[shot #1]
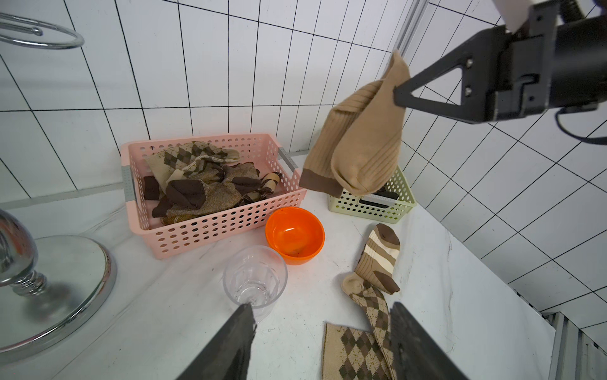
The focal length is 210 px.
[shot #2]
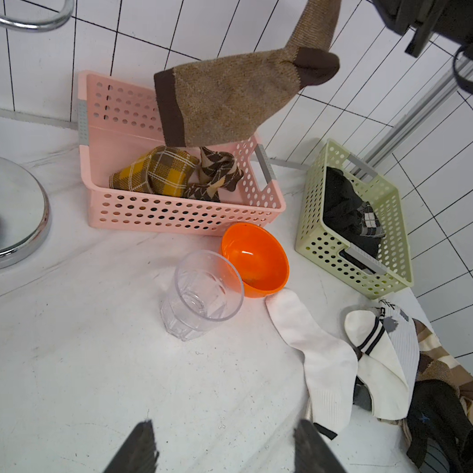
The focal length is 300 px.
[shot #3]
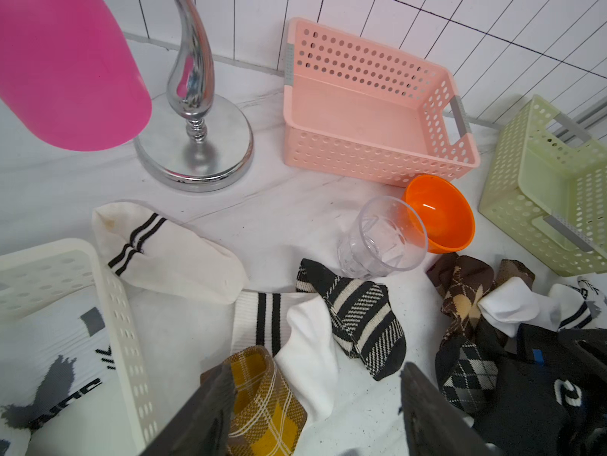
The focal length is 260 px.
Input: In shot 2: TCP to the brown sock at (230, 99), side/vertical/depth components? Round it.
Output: Right: 2 centimeters, then up: 9 centimeters, then forward: 30 centimeters
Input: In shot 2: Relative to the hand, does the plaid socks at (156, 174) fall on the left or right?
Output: Left
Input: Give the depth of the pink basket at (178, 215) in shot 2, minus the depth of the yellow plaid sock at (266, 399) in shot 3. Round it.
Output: 22 centimeters
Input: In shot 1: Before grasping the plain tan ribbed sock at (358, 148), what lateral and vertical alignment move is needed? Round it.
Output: Right: 5 centimeters, then up: 2 centimeters
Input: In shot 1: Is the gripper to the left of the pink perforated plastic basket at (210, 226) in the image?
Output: Nope
